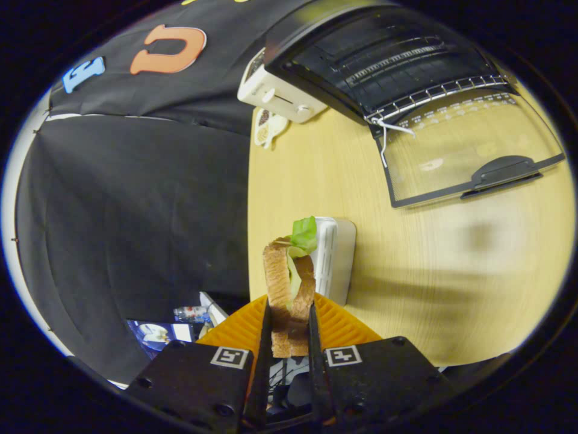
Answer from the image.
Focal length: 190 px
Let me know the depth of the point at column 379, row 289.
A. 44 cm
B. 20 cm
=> B
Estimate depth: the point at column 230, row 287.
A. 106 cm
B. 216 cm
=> A
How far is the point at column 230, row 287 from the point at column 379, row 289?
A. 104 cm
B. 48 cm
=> A
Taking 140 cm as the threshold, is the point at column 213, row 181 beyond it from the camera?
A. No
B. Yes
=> A
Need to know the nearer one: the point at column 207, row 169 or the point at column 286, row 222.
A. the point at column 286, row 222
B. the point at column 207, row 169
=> A
